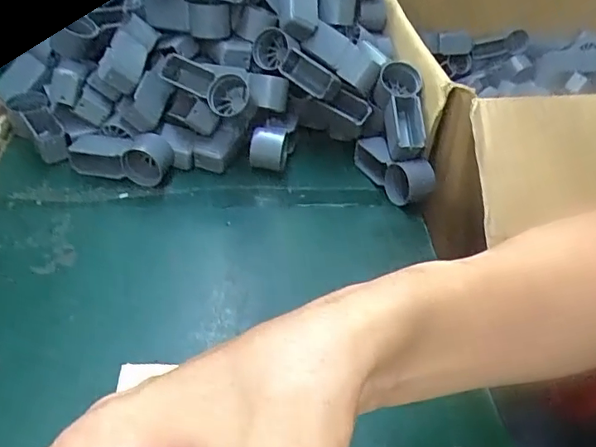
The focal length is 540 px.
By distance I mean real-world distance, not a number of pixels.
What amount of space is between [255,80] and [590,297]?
0.357m

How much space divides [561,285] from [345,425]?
0.504ft

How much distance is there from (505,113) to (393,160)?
0.106 metres

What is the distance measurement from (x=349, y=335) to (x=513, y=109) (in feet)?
1.075

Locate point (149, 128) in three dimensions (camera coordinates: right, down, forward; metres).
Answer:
(-0.141, -0.090, 0.509)

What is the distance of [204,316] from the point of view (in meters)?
0.395

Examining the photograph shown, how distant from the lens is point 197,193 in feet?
1.657

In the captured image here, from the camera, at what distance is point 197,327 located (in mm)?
386

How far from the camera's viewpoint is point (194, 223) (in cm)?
47.1

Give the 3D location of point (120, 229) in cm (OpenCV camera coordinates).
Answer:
(-15.1, 0.5, 45.6)

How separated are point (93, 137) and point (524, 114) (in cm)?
39.0

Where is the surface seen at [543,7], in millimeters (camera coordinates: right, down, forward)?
(415, -366, 909)

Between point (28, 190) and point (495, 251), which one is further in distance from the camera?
point (28, 190)

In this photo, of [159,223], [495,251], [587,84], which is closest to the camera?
[495,251]

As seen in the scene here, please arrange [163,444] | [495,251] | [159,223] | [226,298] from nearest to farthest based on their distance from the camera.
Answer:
[163,444] < [495,251] < [226,298] < [159,223]

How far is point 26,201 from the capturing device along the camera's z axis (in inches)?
18.90

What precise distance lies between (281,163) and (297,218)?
0.077 meters

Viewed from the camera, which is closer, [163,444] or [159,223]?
[163,444]

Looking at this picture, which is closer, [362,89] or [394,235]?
[394,235]

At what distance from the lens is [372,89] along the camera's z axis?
0.508m

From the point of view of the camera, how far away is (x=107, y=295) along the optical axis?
1.323 ft

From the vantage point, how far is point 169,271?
42.8 centimetres

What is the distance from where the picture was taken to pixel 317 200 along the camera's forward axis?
50.4cm
